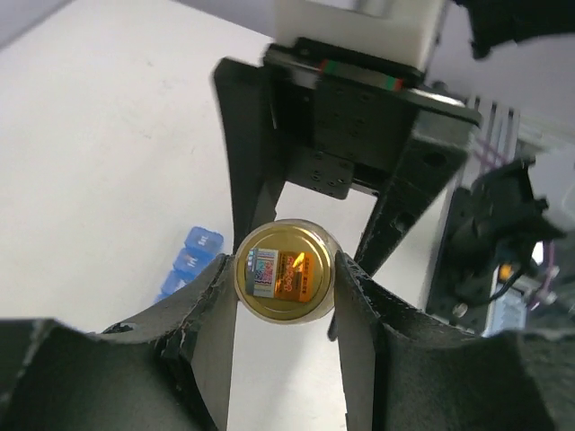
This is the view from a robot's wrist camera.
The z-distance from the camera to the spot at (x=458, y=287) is 42 centimeters.
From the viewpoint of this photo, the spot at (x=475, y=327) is 40 centimeters away.
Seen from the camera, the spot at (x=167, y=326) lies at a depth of 7 centimeters.
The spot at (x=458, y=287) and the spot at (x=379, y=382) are 39 centimeters apart.
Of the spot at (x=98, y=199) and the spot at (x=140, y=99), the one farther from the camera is the spot at (x=140, y=99).
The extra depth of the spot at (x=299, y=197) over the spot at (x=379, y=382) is 39 centimeters.
